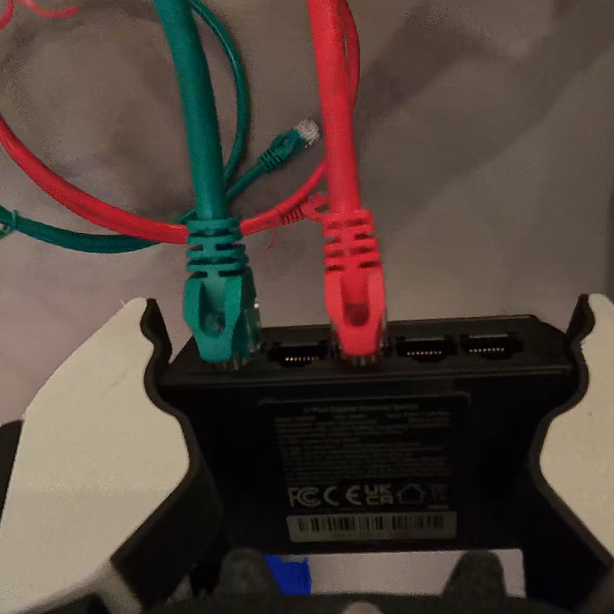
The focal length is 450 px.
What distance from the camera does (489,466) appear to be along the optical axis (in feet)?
0.30

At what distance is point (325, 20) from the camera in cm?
8.2

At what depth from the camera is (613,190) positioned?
311 millimetres

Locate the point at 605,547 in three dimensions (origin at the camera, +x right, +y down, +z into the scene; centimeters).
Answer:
(4.1, 3.3, 5.4)

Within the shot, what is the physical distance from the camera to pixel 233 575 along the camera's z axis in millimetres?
58

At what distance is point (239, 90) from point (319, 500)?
0.23 metres

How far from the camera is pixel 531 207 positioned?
30.4cm

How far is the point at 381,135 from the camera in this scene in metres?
0.28

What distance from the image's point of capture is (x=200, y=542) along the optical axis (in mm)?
74

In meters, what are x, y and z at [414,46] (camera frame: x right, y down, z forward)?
(0.068, -0.156, 0.270)

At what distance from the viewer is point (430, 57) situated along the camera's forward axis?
27.2 cm

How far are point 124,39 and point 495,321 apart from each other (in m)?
0.25

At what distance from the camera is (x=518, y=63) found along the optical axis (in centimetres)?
28.0

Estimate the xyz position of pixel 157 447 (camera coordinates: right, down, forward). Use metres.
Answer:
(-0.024, 0.024, 0.078)
